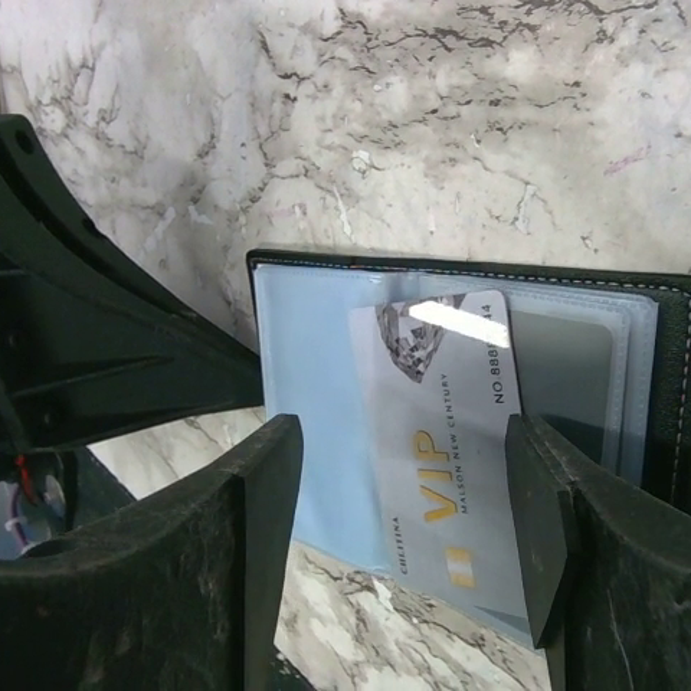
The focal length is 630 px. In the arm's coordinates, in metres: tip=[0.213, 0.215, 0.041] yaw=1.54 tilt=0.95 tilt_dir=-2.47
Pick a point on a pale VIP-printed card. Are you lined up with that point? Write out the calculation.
Pale VIP-printed card: pixel (432, 344)
Going straight down, the gripper lands at: (464, 405)
Error right in the picture ≈ -0.010 m
Error up in the picture ≈ 0.015 m
Picture right, in the arm's axes = (cos(yaw), sin(yaw)) = (cos(1.54), sin(1.54)) = (0.031, 1.000)
Picture up, in the arm's axes = (-sin(yaw), cos(yaw)) = (-1.000, 0.031)
Move = error right · picture right + error up · picture up = -0.010 · (0.031, 1.000) + 0.015 · (-1.000, 0.031) = (-0.015, -0.010) m
New position = tip + move = (0.213, 0.215) + (-0.015, -0.010) = (0.198, 0.205) m
Length of the move = √((-0.015)² + (-0.010)²) = 0.018 m
Lined up (within 0.02 m)? 0.018 < 0.02, so yes
